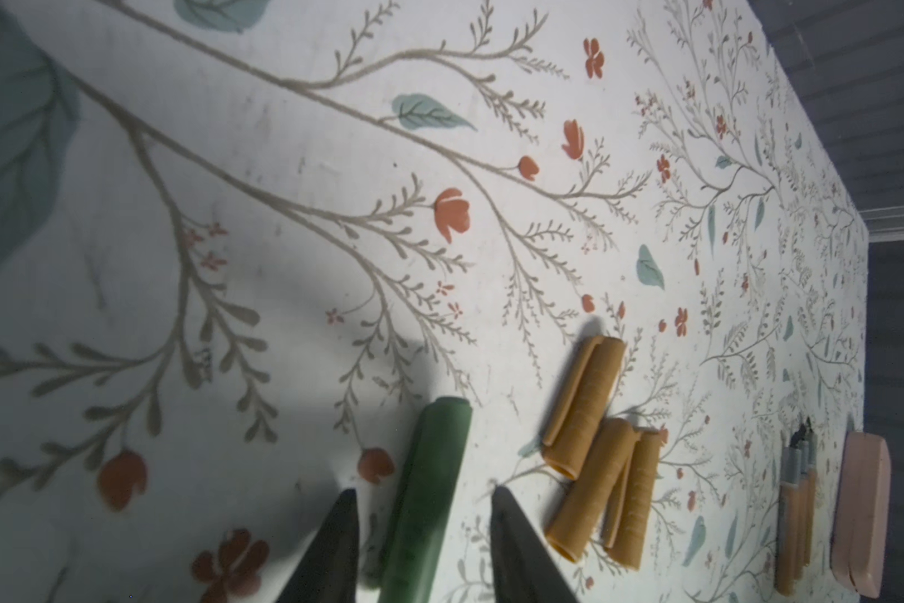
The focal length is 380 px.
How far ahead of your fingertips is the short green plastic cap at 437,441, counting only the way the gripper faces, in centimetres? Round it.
The short green plastic cap at 437,441: 1 centimetre.
